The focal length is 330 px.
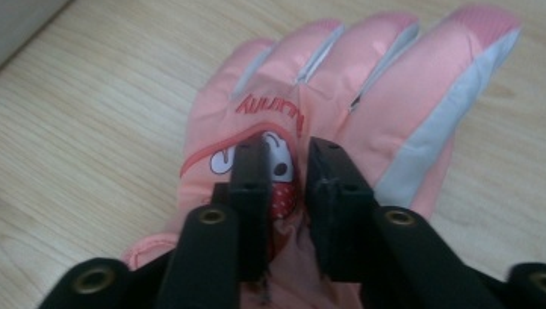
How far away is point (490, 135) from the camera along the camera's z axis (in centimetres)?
20.0

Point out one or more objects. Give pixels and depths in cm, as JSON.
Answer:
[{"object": "pink glove", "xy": [356, 76], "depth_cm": 12.0}]

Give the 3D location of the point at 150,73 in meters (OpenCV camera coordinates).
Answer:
(-0.079, -0.052, 0.205)

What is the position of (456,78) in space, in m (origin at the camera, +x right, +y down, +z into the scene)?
(0.055, -0.023, 0.101)

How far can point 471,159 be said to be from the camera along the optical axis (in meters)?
0.193

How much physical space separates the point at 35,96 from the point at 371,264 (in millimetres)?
217

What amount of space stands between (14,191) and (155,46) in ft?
0.394

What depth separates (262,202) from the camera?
77 mm

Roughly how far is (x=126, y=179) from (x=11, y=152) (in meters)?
0.071

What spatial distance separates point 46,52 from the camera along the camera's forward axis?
0.208m

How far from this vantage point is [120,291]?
0.174 ft

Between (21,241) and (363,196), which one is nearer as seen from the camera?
(363,196)

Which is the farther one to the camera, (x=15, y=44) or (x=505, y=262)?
(x=15, y=44)

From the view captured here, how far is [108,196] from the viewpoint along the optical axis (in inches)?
6.82

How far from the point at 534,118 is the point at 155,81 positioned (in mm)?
233

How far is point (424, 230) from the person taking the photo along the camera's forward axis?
6.9cm

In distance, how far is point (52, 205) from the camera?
17.0 cm

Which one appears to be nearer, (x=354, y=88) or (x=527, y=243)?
(x=354, y=88)
